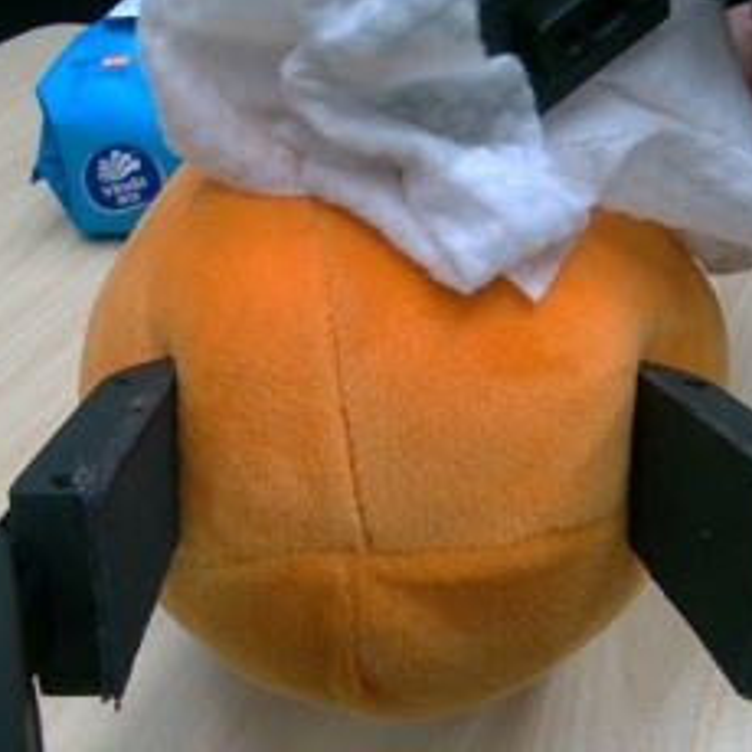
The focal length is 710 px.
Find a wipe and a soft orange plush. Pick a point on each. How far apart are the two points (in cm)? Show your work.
Wipe: at (364, 129), depth ≈ 9.1 cm
Soft orange plush: at (407, 564), depth ≈ 9.7 cm
Offset in the image plane ≈ 5.8 cm
Depth offset = 9.7 - 9.1 = 0.6 cm
Straight-line distance = sqrt(offset in the image plane^2 + depth offset^2) = sqrt(5.8^2 + 0.6^2) = 5.8 cm
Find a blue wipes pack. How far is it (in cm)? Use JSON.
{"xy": [109, 161], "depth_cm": 28.5}
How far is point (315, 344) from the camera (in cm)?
9.9
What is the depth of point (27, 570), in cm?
6.5
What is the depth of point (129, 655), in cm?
7.4
